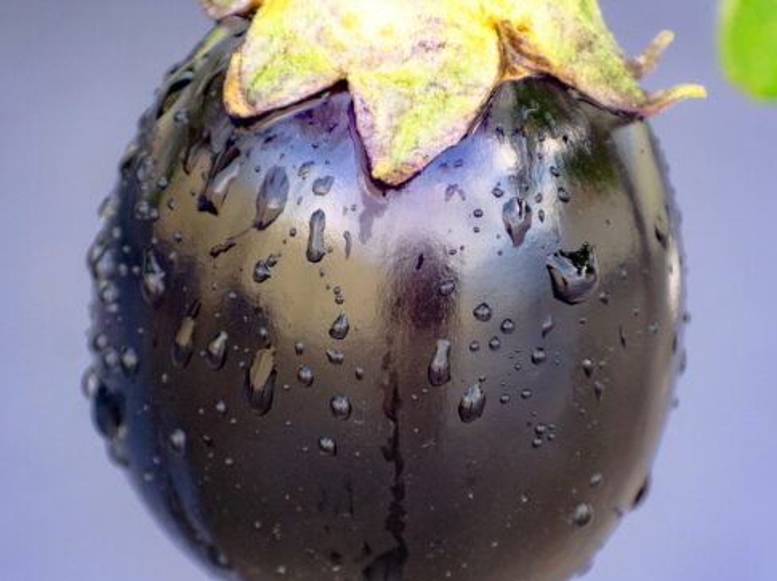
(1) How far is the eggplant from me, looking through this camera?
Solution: approximately 12.2 inches
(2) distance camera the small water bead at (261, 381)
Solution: approximately 12.5 inches
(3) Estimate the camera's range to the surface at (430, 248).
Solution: approximately 12.2 inches
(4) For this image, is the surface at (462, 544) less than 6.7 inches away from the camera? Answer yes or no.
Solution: no
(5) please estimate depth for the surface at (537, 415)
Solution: approximately 12.6 inches
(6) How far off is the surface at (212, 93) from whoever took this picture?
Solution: approximately 12.7 inches
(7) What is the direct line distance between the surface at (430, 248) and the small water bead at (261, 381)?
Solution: approximately 1.1 inches
